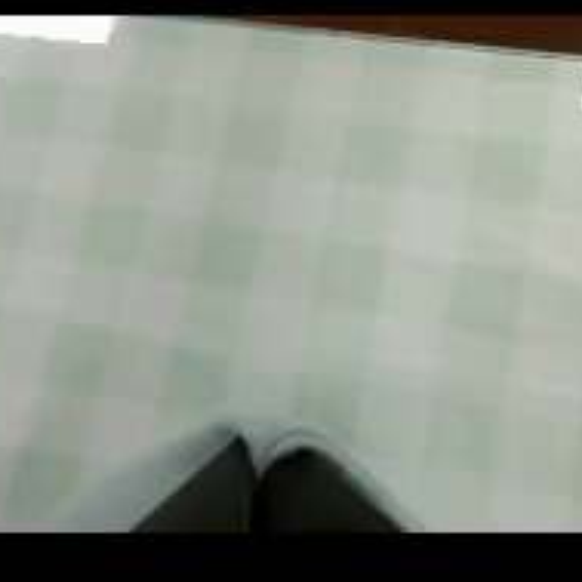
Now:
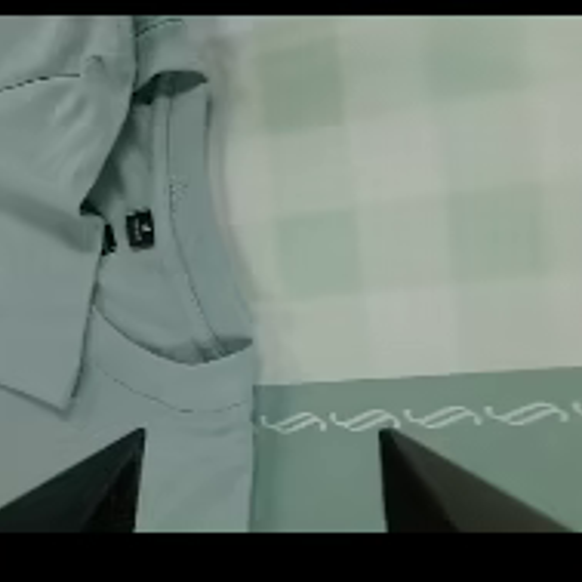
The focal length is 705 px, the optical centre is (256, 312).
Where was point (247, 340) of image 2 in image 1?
out of view
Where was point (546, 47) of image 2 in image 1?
out of view
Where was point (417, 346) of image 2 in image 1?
out of view
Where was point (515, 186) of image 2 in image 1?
out of view
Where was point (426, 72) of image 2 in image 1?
out of view
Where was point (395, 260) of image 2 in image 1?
out of view
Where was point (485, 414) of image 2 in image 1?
out of view
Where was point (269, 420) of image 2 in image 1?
out of view
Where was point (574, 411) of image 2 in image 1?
out of view
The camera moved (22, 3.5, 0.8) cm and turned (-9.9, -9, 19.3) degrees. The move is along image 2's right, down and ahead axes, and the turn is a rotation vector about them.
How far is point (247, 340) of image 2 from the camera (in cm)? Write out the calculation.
Match in image 1: out of view, so can't triangulate
Estimated depth ≈ 36.2 cm
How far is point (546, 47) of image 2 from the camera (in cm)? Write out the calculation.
Match in image 1: out of view, so can't triangulate
Estimated depth ≈ 31.1 cm
